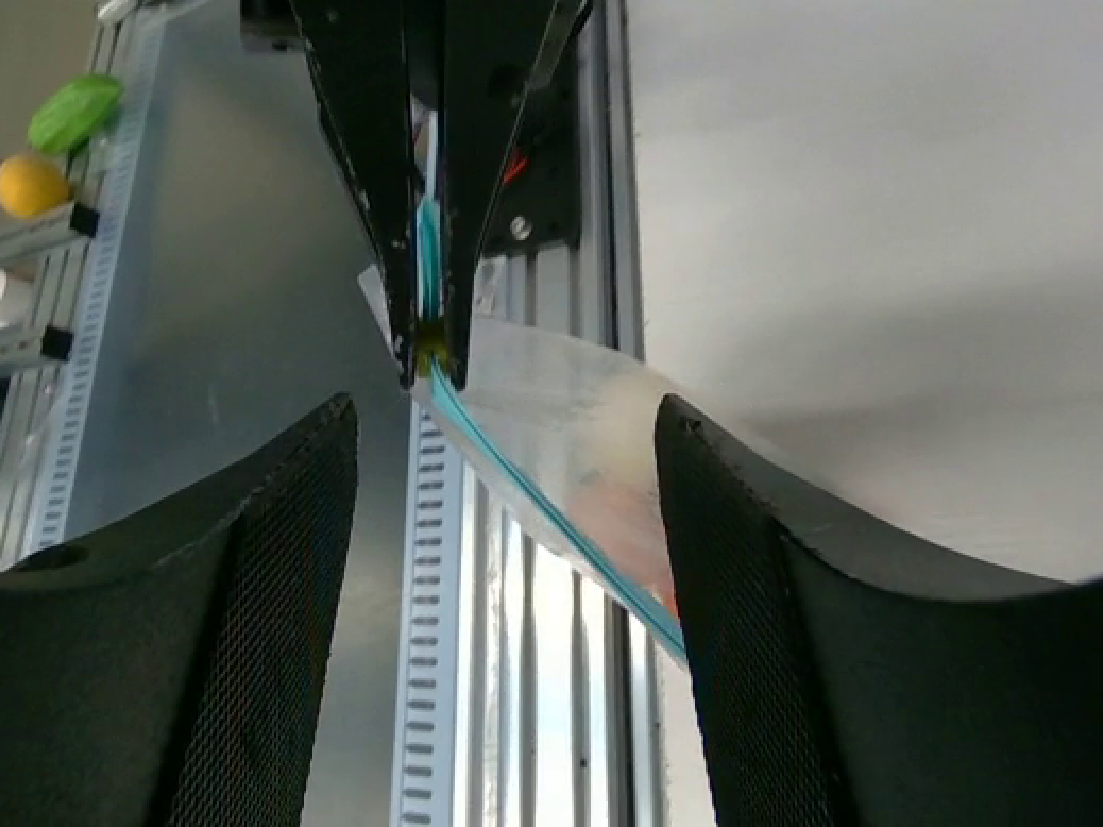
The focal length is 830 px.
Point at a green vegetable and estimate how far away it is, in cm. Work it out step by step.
Location: (81, 105)
Opposite edges: (39, 148), (111, 76)
Apparent size = √((111 - 39)² + (148 - 76)²) = 102 px
Physical size ≈ 9.5 cm
Depth = focal length × physical size / apparent size = 830 × 9.5 / 102 = 77.3 cm
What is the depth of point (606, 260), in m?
0.485
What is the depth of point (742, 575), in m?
0.098
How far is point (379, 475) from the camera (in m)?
0.513
